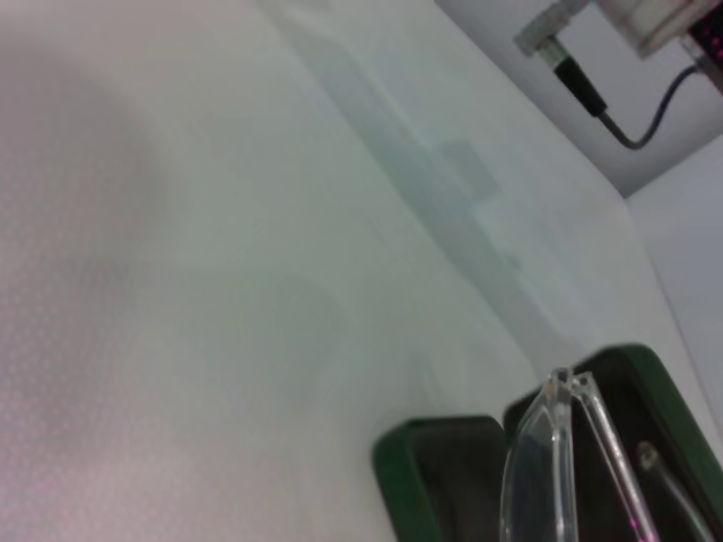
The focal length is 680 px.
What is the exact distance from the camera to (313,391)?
0.23m

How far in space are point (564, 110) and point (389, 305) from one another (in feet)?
1.38

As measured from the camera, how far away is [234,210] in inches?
9.93

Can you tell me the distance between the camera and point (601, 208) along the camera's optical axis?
611 mm

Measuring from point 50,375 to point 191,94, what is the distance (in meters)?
0.14

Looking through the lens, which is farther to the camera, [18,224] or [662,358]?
[662,358]

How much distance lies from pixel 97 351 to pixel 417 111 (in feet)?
0.94

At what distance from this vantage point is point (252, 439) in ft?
0.67

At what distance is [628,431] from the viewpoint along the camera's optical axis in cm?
20.8

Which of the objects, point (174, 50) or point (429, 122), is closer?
point (174, 50)

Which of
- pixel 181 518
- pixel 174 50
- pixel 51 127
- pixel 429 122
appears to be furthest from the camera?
pixel 429 122

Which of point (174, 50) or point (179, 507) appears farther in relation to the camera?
point (174, 50)

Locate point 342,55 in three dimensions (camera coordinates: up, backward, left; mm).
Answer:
(123, -388, 15)

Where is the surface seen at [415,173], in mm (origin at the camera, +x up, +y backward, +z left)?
(55, -374, -25)

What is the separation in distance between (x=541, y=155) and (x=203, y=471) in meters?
0.45

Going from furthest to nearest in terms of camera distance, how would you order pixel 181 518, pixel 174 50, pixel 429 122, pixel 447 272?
pixel 429 122 > pixel 447 272 > pixel 174 50 > pixel 181 518

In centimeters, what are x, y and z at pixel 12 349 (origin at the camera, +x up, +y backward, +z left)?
(-1.8, -16.6, 8.5)

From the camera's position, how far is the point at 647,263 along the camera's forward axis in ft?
2.04

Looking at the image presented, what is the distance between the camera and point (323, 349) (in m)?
0.25

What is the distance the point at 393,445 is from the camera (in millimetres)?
228

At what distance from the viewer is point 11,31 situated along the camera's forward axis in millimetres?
221

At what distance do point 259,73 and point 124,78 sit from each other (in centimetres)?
8.0

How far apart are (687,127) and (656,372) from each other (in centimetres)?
51.6
